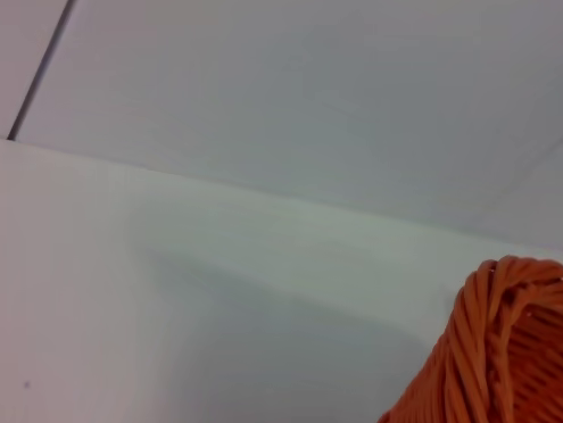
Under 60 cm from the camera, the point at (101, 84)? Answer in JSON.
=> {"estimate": true}
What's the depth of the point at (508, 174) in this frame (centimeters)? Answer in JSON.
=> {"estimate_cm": 54.2}
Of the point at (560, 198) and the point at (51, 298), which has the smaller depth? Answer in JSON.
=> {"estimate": "point at (51, 298)"}
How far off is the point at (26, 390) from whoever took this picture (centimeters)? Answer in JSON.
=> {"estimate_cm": 29.9}
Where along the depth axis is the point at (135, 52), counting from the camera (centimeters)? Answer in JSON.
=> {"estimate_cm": 34.5}
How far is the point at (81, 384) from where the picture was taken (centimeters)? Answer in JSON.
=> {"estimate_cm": 31.4}
